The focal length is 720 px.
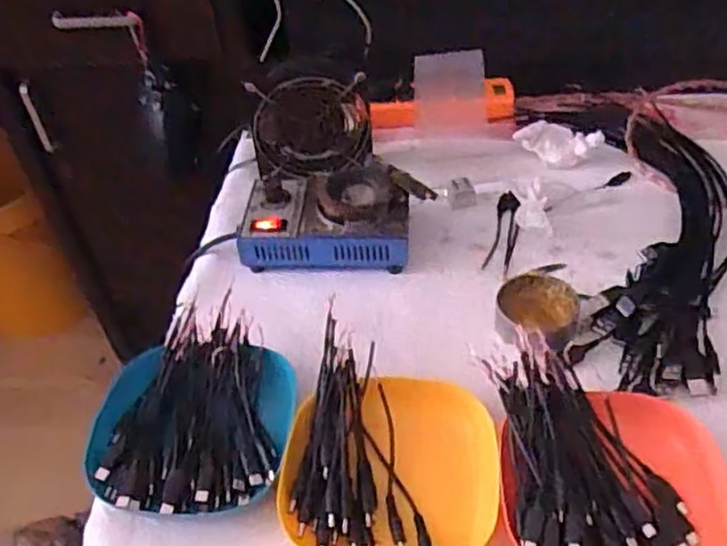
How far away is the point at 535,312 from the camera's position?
0.569 metres

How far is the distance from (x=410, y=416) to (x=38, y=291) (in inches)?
44.14

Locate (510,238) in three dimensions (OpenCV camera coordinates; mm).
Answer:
(136, -32, 658)

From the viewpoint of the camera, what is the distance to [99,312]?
3.880 feet

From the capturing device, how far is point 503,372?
49.0cm

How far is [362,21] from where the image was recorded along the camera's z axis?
30.26 inches

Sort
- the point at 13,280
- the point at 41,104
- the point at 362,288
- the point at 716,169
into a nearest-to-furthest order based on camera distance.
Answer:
the point at 362,288
the point at 716,169
the point at 41,104
the point at 13,280

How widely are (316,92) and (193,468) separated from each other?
399 mm

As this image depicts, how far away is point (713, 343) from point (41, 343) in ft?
4.208

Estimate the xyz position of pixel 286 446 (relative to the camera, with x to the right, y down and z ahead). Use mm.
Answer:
(-52, 116, 480)

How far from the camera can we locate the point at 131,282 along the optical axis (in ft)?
3.552

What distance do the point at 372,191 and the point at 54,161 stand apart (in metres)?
0.557

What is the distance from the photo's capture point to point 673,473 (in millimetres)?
462

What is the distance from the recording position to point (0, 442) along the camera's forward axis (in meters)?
1.403

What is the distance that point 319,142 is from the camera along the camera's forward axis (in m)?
0.738

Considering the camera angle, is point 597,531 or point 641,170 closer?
point 597,531

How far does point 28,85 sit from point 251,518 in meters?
0.663

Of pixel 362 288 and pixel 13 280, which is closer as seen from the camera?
pixel 362 288

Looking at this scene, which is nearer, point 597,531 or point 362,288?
point 597,531

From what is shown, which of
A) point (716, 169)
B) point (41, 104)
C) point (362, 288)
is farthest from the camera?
point (41, 104)

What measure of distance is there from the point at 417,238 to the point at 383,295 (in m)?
0.080

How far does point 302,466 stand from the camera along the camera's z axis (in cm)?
47.1

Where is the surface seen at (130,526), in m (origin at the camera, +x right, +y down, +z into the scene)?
(-0.152, 0.166, 0.467)
